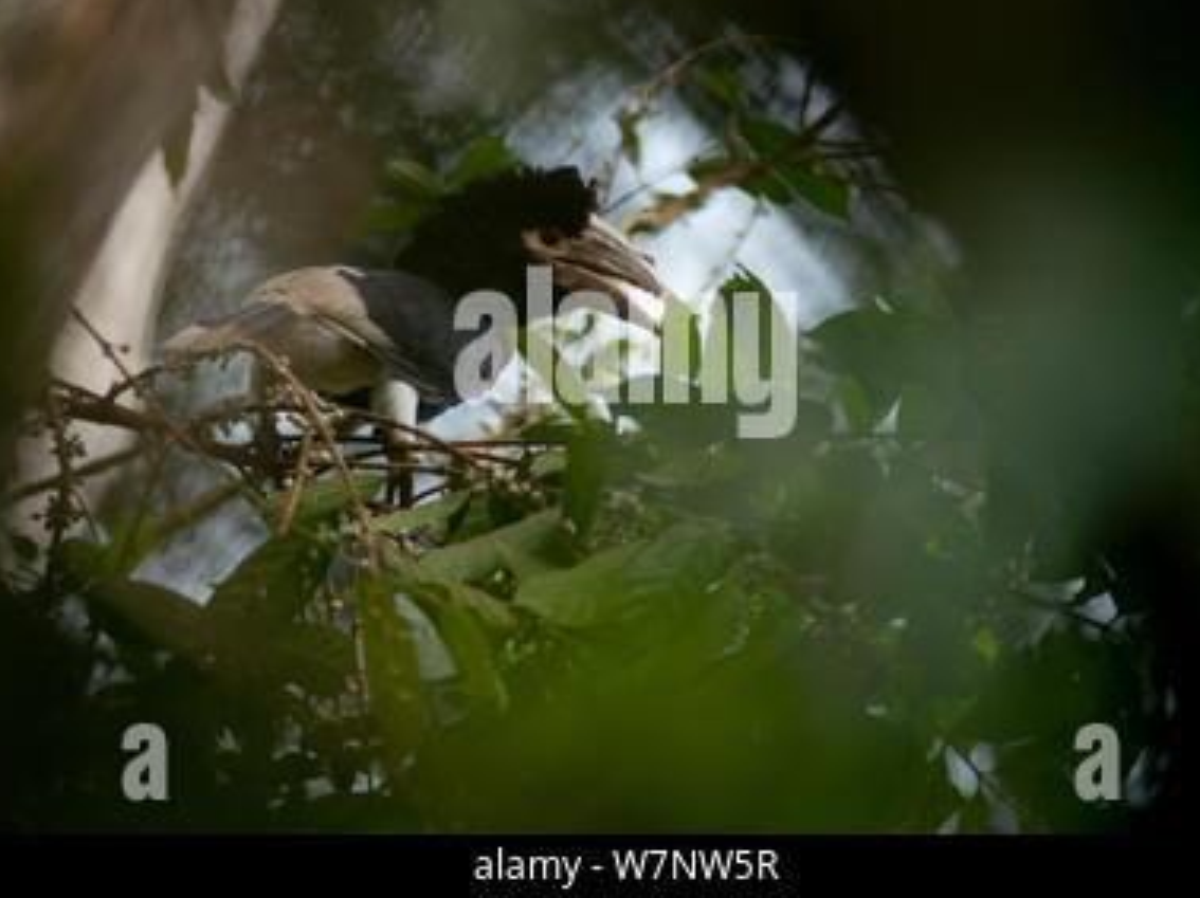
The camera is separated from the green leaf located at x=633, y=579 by 1.22 m.
